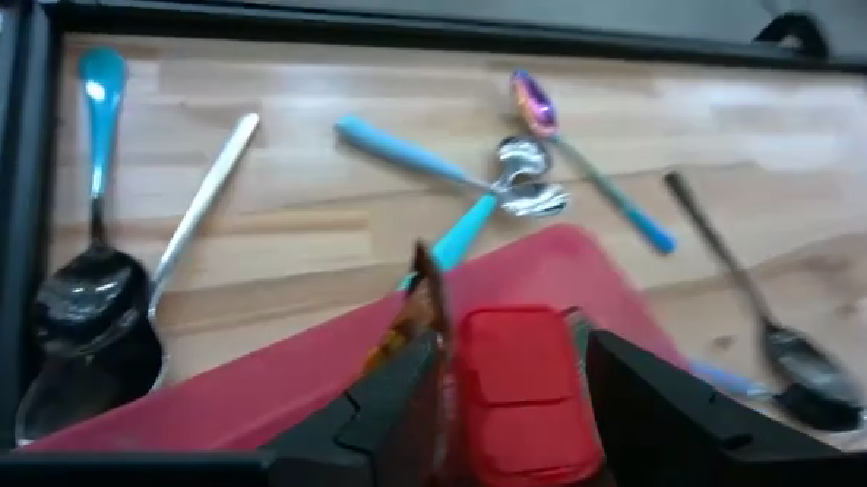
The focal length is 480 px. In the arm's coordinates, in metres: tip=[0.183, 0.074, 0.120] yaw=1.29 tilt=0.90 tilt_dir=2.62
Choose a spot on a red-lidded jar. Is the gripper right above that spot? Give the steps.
Red-lidded jar: pixel (513, 395)
Where the gripper would land: (449, 408)
Gap right in the picture ≈ 0.021 m
Gap up in the picture ≈ 0.005 m
Picture right, in the arm's axes = (cos(yaw), sin(yaw)) = (cos(1.29), sin(1.29)) = (0.277, 0.961)
Picture up, in the arm's axes = (-sin(yaw), cos(yaw)) = (-0.961, 0.277)
Move = gap right × picture right + gap up × picture up = 0.021 × (0.277, 0.961) + 0.005 × (-0.961, 0.277) = (0.001, 0.022) m
New position = tip + move = (0.183, 0.074) + (0.001, 0.022) = (0.184, 0.096) m
Distance to move = √(0.001² + 0.022²) = 0.022 m
Lined up (within 0.02 m)? 0.022 ≥ 0.02, so no
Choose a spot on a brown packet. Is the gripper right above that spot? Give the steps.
Brown packet: pixel (418, 299)
Where the gripper would land: (449, 408)
Gap right in the picture ≈ -0.016 m
Gap up in the picture ≈ 0.030 m
Picture right, in the arm's axes = (cos(yaw), sin(yaw)) = (cos(1.29), sin(1.29)) = (0.277, 0.961)
Picture up, in the arm's axes = (-sin(yaw), cos(yaw)) = (-0.961, 0.277)
Move = gap right × picture right + gap up × picture up = -0.016 × (0.277, 0.961) + 0.030 × (-0.961, 0.277) = (-0.033, -0.007) m
New position = tip + move = (0.183, 0.074) + (-0.033, -0.007) = (0.150, 0.067) m
Distance to move = √((-0.033)² + (-0.007)²) = 0.034 m
Lined up (within 0.02 m)? 0.034 ≥ 0.02, so no
